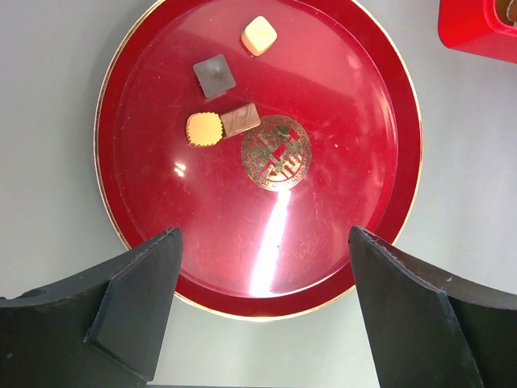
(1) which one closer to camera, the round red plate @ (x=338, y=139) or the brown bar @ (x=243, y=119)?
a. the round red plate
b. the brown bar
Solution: b
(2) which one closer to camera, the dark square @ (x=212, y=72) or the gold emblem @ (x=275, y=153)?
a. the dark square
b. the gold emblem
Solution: a
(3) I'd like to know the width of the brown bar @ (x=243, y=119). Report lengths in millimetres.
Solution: 19 millimetres
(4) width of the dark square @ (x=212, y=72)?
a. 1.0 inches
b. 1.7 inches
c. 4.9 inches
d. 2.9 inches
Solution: a
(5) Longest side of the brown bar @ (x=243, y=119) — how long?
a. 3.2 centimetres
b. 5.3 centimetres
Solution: a
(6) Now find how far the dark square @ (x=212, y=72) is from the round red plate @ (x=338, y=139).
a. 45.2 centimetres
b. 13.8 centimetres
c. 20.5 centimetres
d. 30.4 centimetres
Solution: b
